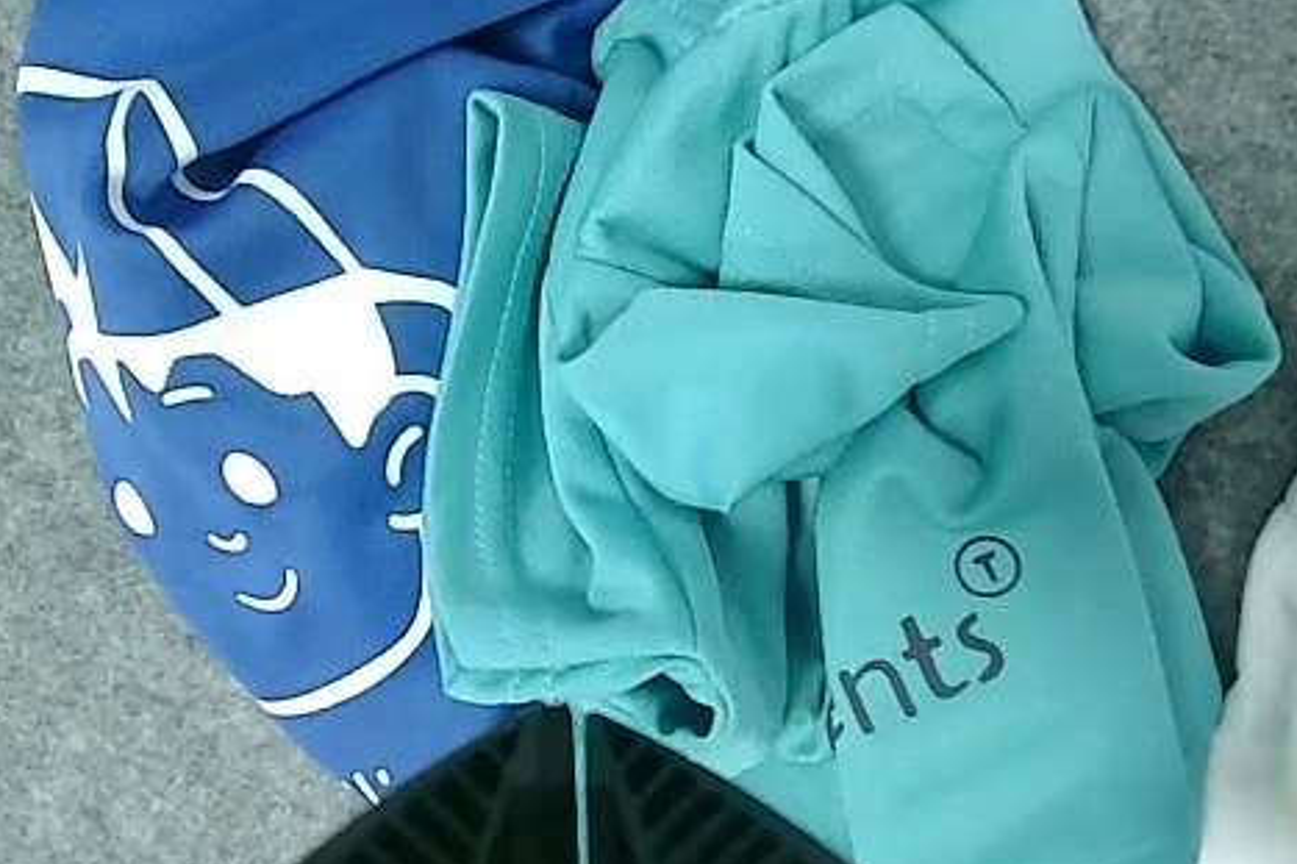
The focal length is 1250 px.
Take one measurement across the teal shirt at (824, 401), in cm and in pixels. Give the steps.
Physical size ≈ 14.2 cm
Edges: (447, 357), (1178, 443)
Size in pixels = sqrt((1178 - 447)^2 + (443 - 357)^2) = 736 px
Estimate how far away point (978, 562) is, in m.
0.223
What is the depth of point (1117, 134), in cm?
23.0
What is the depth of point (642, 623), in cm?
20.9
